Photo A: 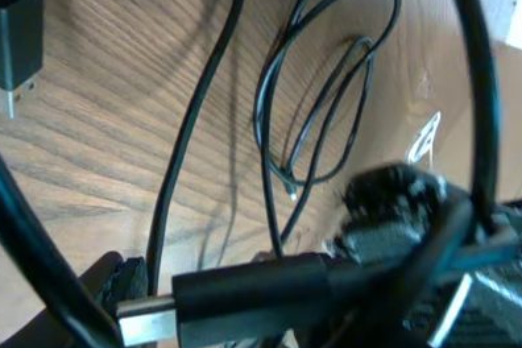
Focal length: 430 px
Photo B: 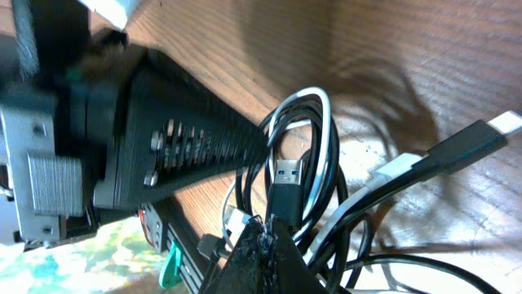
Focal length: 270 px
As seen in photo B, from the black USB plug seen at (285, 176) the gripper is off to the left.
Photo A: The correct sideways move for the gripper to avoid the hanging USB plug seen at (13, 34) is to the right.
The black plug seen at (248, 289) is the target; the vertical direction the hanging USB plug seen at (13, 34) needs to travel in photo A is down.
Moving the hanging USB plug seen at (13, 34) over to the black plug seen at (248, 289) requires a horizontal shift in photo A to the right.
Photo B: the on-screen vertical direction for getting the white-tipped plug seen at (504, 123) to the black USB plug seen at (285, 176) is down
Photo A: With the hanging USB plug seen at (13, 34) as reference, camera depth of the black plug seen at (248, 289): closer.
